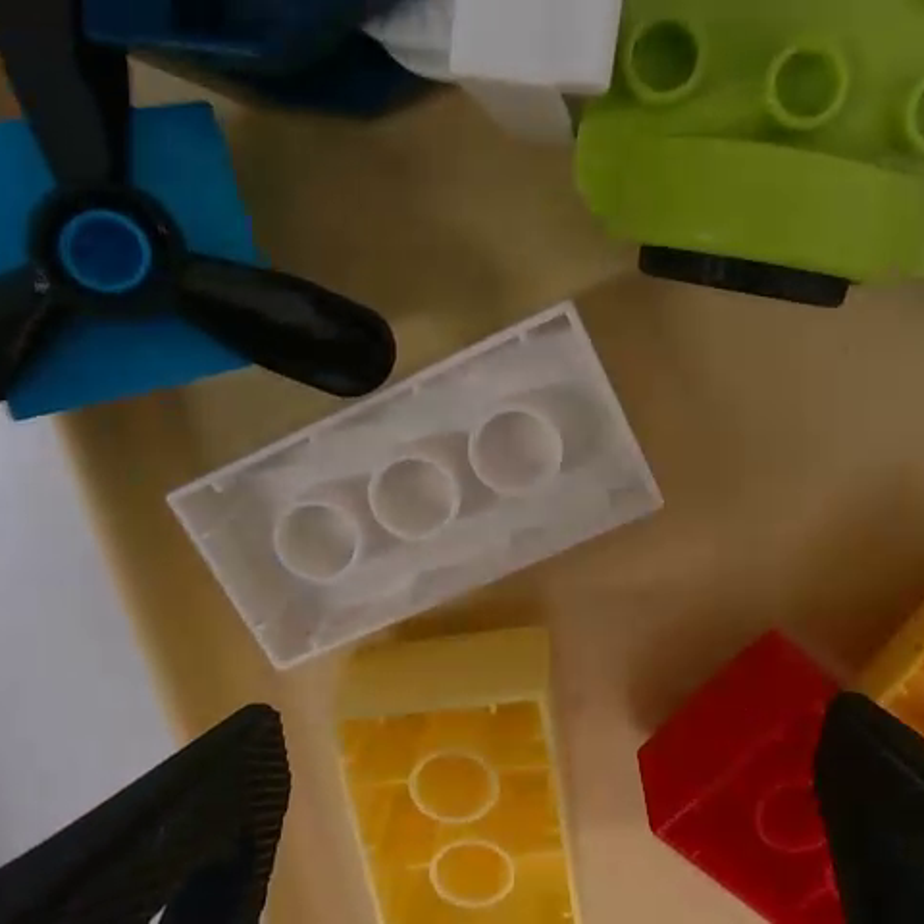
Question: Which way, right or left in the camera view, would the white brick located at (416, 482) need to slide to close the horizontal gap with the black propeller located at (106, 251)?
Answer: Left

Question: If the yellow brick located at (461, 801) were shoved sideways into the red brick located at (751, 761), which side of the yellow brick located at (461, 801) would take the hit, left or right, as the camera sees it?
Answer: Right

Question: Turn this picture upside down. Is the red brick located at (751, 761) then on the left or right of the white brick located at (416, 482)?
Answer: Left

